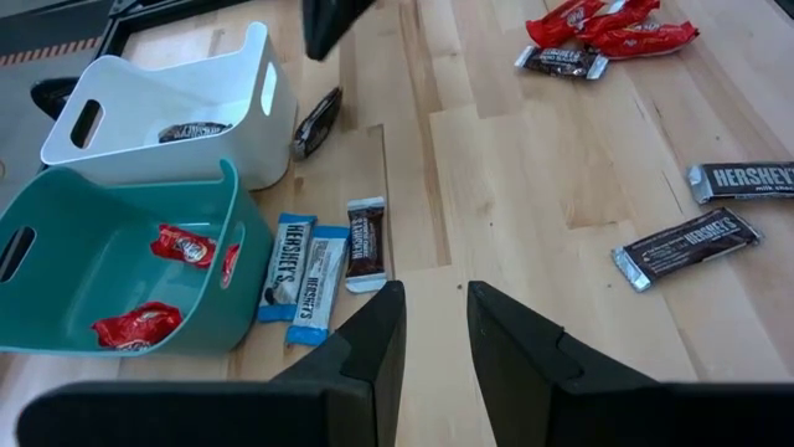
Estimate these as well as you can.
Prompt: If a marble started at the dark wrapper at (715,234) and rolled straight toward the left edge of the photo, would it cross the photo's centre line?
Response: yes

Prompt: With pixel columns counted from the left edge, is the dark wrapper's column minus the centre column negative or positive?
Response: positive

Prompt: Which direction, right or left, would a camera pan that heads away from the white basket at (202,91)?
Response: right

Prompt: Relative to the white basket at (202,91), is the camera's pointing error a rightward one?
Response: yes

